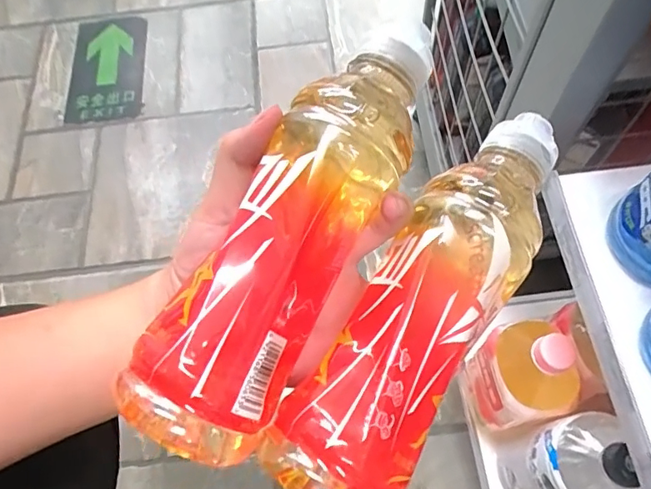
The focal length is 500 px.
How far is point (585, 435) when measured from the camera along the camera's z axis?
401mm

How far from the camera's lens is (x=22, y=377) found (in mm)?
257

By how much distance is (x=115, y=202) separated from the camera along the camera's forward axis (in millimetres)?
888

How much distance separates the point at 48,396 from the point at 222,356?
11.9 cm

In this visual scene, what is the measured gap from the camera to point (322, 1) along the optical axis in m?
1.037

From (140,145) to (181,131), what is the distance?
94mm

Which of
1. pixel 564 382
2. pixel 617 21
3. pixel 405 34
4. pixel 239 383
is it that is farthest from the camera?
pixel 405 34

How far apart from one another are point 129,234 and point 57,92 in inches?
14.34

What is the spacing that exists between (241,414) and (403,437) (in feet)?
0.235

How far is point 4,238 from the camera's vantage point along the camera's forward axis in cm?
86.0

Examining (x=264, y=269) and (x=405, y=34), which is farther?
(x=405, y=34)

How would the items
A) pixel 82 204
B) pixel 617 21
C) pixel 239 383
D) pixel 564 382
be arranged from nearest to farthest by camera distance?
pixel 239 383 < pixel 617 21 < pixel 564 382 < pixel 82 204

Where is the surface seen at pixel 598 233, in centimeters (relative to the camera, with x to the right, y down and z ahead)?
(19.4, -0.8, 35.4)

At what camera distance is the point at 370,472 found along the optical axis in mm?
212

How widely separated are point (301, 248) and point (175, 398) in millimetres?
79

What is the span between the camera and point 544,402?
432 mm

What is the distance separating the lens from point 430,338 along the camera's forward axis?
0.751 ft

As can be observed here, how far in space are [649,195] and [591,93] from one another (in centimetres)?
9.6

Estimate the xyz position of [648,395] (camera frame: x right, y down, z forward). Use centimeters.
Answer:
(19.9, 9.3, 30.8)

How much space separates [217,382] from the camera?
8.02 inches

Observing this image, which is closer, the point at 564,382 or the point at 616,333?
the point at 616,333

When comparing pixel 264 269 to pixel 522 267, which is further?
pixel 522 267

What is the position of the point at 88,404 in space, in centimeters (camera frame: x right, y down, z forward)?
(-12.5, 8.4, 26.4)
